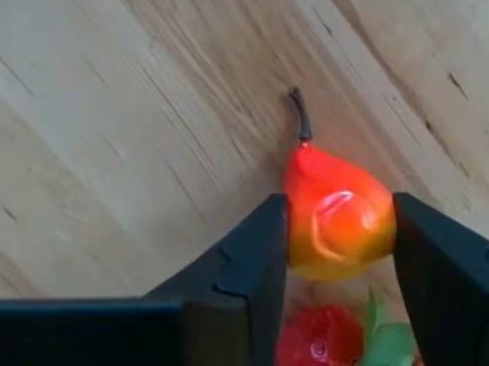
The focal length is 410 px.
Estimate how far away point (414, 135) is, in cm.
11.7
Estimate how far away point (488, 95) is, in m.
0.116
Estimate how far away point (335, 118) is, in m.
0.116
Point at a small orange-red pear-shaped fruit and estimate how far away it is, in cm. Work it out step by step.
Location: (334, 211)
Endpoints: (284, 186), (376, 180)
Size in the image = sqrt((376 - 284)^2 + (186 - 180)^2) = 92 px
True size ≈ 2.3 cm
Distance = focal length * true size / size in the image = 410 * 2.3 / 92 = 10.2 cm
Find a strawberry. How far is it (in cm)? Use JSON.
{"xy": [328, 334], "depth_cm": 11.6}
